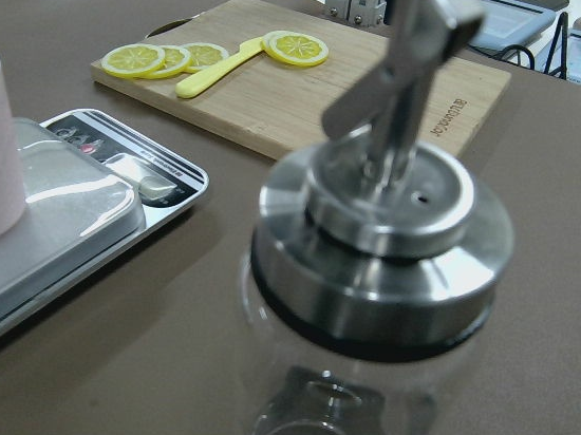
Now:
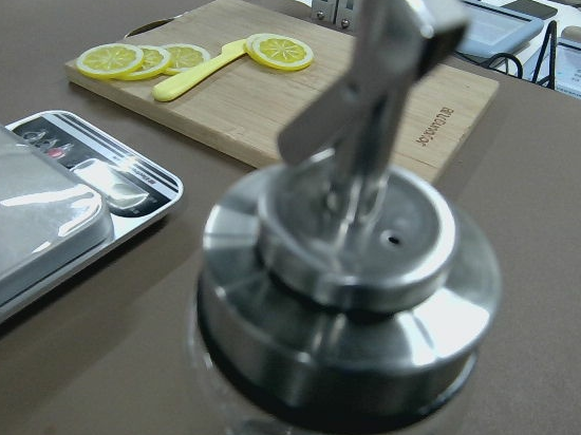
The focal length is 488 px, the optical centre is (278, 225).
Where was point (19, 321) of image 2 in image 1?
[60, 304]
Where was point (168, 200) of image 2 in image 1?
[195, 190]
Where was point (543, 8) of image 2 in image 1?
[555, 0]
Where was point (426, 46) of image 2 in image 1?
[450, 36]
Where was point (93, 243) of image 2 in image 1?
[128, 231]
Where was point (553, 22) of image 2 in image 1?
[564, 14]
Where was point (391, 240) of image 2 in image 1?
[420, 199]
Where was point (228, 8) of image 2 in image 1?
[244, 7]
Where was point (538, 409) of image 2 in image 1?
[552, 382]
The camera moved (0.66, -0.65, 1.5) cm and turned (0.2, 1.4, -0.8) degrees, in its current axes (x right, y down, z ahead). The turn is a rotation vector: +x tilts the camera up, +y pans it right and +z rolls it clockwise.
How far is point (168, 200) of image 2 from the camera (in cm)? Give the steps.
Match in image 1: (195, 190)
Lens distortion: small
Corrected for the turn = (195, 190) rotated by (-0.2, -1.4, 0.8) degrees = (183, 190)
Shift in x = 183 - 168 = 15 px
Pixels from centre = 183 - 278 = -95 px
Depth = (focal length · move right - pixels from centre · move ahead) / shift = (488 · 0.66 - (-95) · 1.5) / 15 = (322.08 - (-142.5)) / 15 = 464.58 / 15 = 31.0 cm
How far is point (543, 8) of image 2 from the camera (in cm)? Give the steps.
Match in image 1: (555, 0)
Lens distortion: small
Corrected for the turn = (555, 0) rotated by (-0.2, -1.4, 0.8) degrees = (542, 9)
Shift in x = 542 - 543 = -1 px, too small to triangulate
Depth ≈ 94.2 cm
